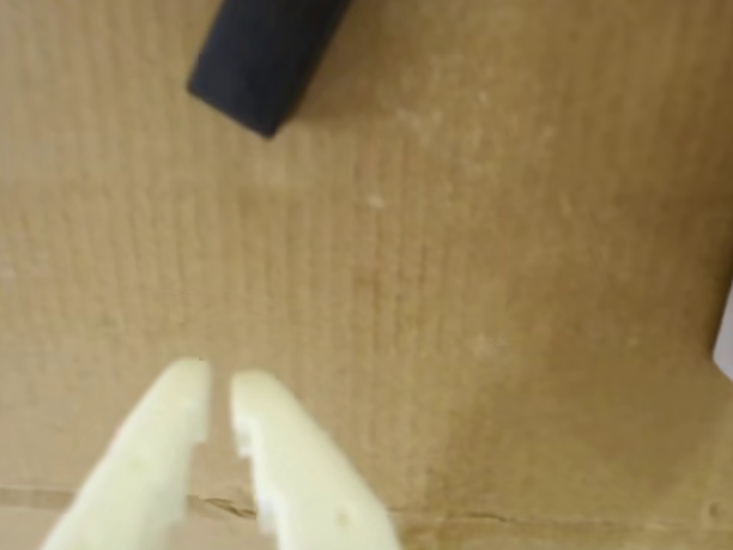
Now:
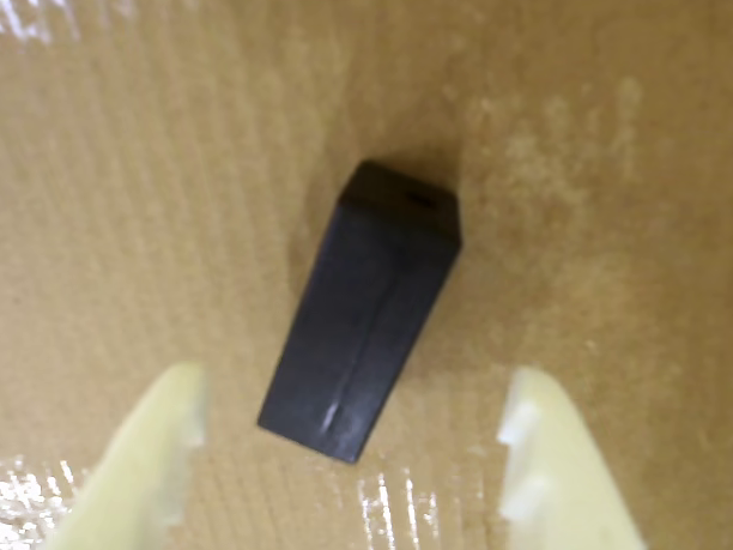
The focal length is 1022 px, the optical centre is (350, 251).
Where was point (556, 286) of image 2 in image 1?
[460, 38]
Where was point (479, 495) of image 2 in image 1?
[373, 251]
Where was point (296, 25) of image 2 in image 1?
out of view
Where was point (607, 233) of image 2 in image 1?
out of view
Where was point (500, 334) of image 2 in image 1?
[409, 79]
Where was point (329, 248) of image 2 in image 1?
out of view
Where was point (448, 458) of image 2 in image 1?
[349, 208]
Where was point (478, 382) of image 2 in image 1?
[385, 127]
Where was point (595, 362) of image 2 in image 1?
[485, 114]
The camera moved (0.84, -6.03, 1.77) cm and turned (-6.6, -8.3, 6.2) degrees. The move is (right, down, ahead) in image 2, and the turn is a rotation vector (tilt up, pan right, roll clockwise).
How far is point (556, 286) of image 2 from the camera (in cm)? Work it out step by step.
In image 1: (460, 38)
Lens distortion: small
With the camera's turn undone = (460, 38) rotated by (6.6, 8.3, -6.2) degrees = (587, -115)
Disparity in y = -115 - 286 = -401 px
Pixels from centre = -115 - 251 = -366 px
Depth = (focal length × move down - pixels from centre × move ahead) / disparity = (1022 × (-6.03) - (-366) × 1.77) / (-401) = (-6162.66 - (-647.82)) / (-401) = -5514.84 / (-401) = 13.8 cm
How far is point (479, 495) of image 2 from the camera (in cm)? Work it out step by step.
In image 1: (373, 251)
Lens distortion: small
With the camera's turn undone = (373, 251) rotated by (6.6, 8.3, -6.2) degrees = (517, 121)
Disparity in y = 121 - 495 = -374 px
Pixels from centre = 121 - 251 = -130 px
Depth = (focal length × move down - pixels from centre × move ahead) / disparity = (1022 × (-6.03) - (-130) × 1.77) / (-374) = (-6162.66 - (-230.1)) / (-374) = -5932.56 / (-374) = 15.9 cm
